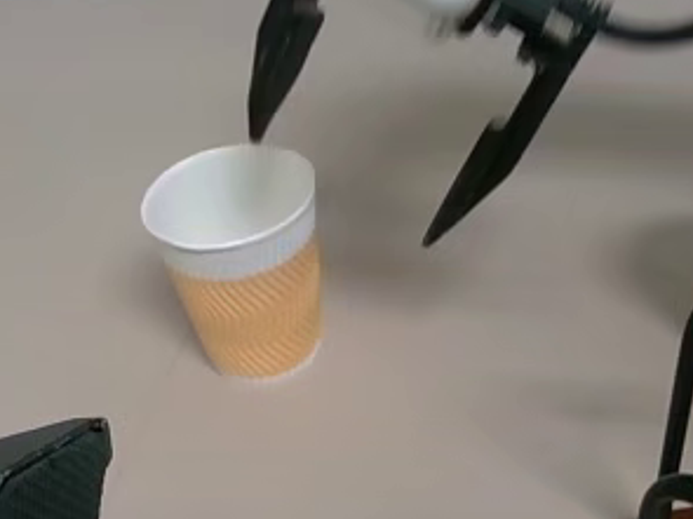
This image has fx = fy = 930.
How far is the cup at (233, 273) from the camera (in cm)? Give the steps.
Actual size ≈ 10.0 cm
Opposite edges: (224, 149), (241, 376)
Apparent size = √((241 − 224)² + (376 − 149)²) = 228 px
Depth = focal length × actual size / apparent size = 930 × 10.0 / 228 = 40.8 cm
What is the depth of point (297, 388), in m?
0.408
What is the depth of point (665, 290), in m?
0.412
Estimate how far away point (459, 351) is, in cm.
40.8
